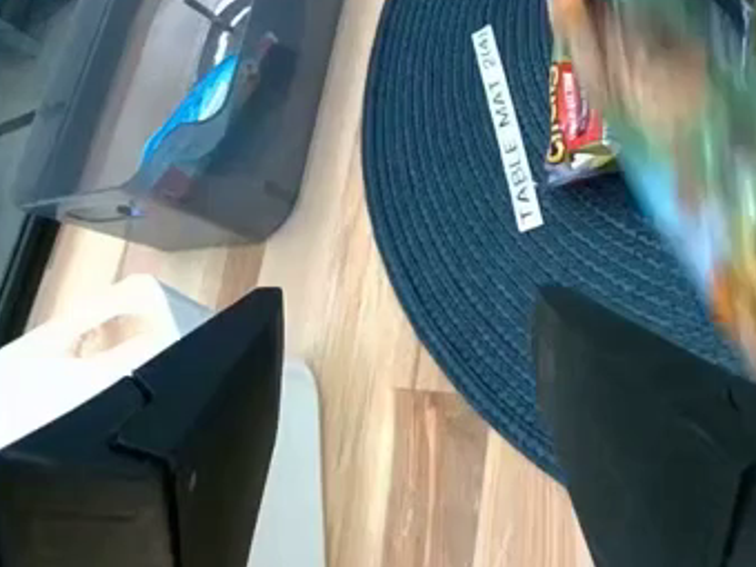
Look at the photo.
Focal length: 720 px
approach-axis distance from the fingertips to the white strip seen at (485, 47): 21cm.
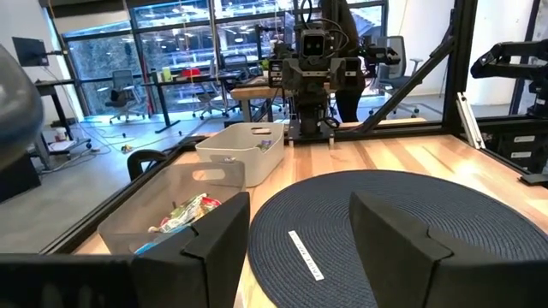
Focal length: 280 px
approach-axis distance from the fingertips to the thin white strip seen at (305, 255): 19cm.
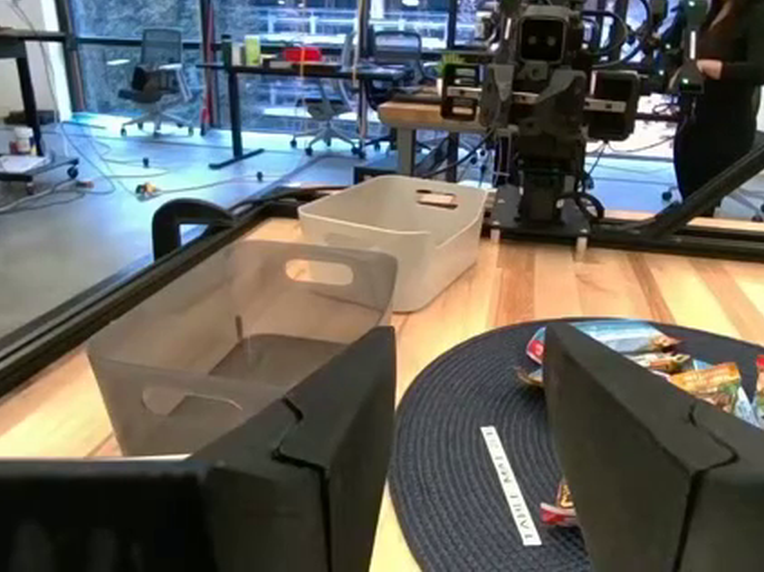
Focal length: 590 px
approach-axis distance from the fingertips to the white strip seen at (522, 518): 16cm.
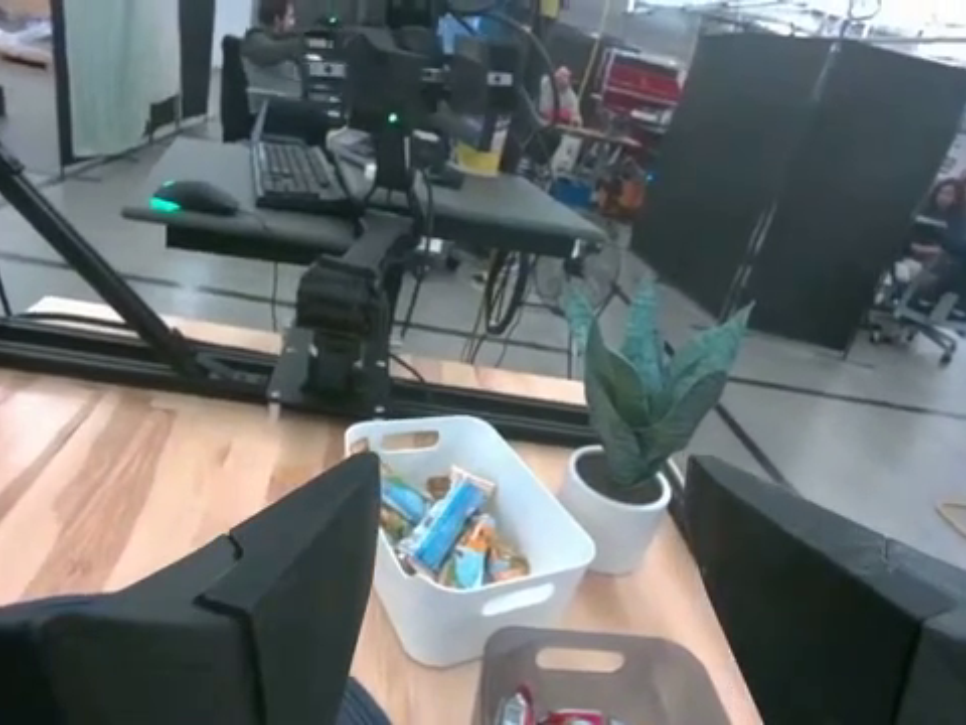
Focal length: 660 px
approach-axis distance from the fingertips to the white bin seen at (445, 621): 25cm.
